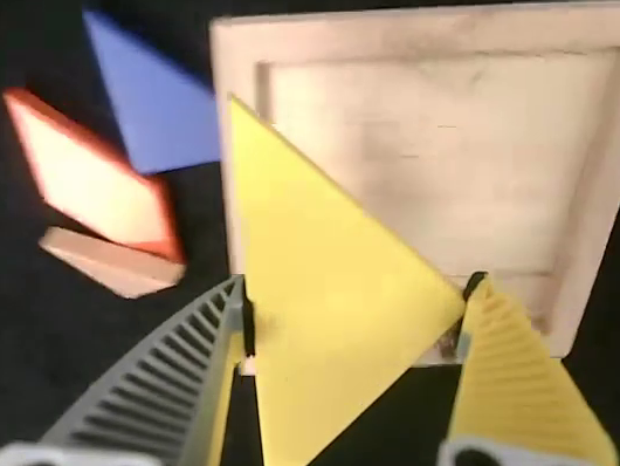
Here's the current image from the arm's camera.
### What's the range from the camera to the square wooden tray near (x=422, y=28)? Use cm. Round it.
13

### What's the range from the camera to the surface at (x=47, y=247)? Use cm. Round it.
17

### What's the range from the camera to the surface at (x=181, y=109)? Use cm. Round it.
15

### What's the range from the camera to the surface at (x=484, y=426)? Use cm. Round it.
9

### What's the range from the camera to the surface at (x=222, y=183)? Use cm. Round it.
16

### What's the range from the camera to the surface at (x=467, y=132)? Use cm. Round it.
16

